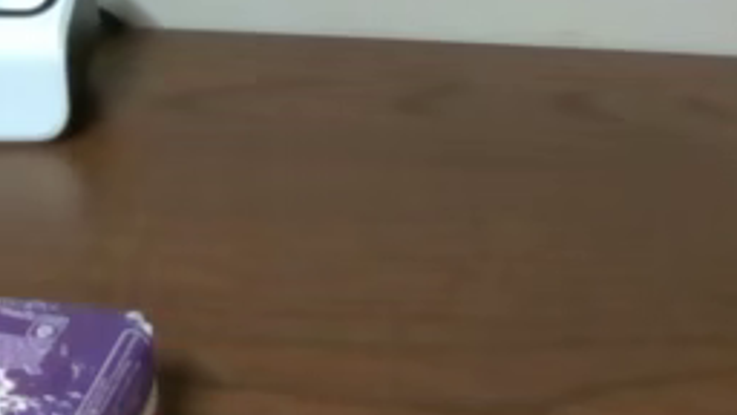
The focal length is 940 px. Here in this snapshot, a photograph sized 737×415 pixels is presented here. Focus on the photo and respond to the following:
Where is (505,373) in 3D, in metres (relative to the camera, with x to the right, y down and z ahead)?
(0.050, 0.060, 0.348)

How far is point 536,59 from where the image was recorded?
0.58 m

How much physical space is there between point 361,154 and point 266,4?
0.560 ft

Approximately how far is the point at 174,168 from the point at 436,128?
0.14 meters

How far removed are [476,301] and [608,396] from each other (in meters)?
0.07

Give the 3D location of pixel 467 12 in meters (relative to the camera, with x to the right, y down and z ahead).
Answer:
(0.063, -0.125, 0.596)

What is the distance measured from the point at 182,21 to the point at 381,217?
25.5 centimetres

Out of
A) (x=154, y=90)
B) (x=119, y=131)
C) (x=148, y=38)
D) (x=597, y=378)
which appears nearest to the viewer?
(x=597, y=378)

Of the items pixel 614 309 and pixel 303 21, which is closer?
pixel 614 309

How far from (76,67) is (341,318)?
22.2 centimetres

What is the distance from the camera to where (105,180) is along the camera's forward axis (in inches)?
17.84

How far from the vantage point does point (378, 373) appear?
0.35 metres

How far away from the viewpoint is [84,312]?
286 mm

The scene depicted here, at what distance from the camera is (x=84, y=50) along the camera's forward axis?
508 mm

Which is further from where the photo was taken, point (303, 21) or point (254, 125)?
point (303, 21)

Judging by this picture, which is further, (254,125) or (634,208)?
(254,125)

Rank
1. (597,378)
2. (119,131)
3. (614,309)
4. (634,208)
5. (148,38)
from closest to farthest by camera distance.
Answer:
(597,378) < (614,309) < (634,208) < (119,131) < (148,38)

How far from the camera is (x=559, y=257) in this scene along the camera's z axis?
0.41m

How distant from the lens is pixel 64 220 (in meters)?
0.42

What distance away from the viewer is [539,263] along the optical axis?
1.329 ft

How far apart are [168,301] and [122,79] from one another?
21.3 cm

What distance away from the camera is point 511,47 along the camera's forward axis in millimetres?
599

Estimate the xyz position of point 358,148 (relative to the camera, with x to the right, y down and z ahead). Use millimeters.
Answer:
(-6, -31, 486)
